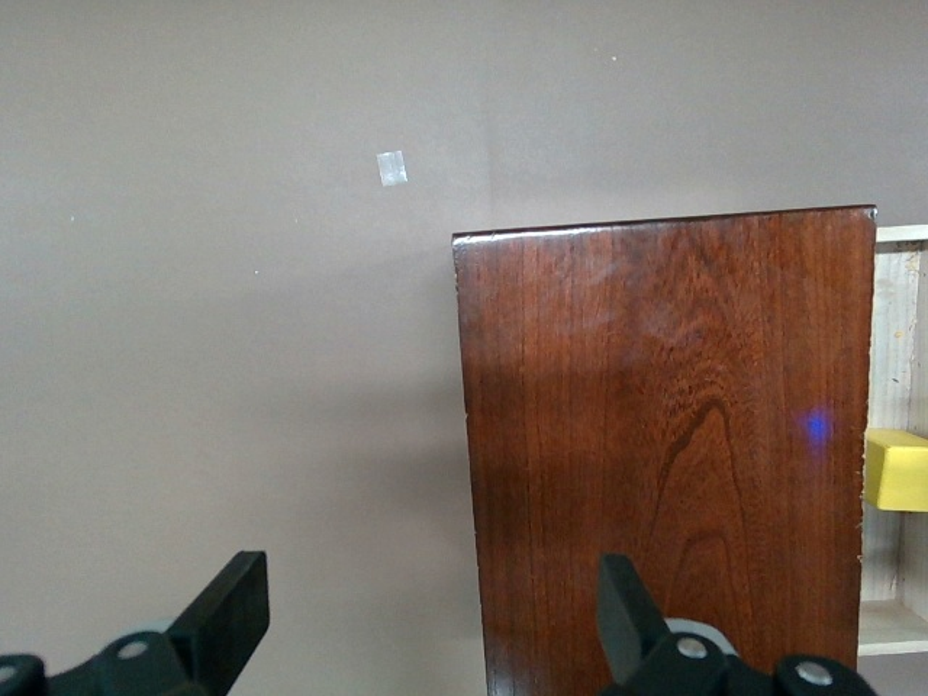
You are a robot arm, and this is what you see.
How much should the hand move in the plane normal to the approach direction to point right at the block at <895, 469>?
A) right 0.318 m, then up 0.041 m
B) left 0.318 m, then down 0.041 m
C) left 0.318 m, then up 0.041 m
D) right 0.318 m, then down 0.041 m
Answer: D) right 0.318 m, then down 0.041 m
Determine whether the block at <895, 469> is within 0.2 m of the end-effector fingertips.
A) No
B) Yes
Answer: A) No
